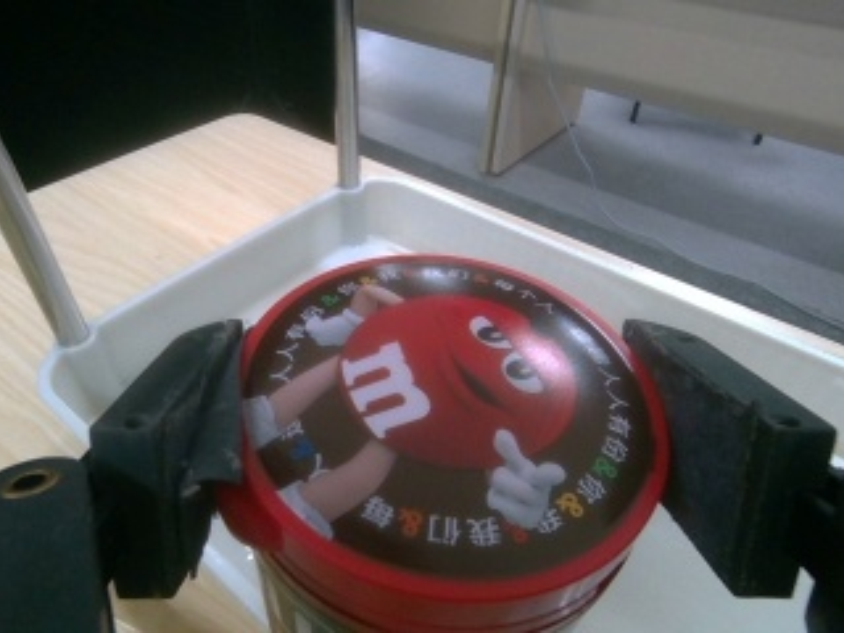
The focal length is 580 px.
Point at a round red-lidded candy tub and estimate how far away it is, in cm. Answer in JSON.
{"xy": [452, 423], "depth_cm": 7.8}
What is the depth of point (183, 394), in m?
0.073
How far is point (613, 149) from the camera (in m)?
2.071
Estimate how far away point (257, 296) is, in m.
0.295
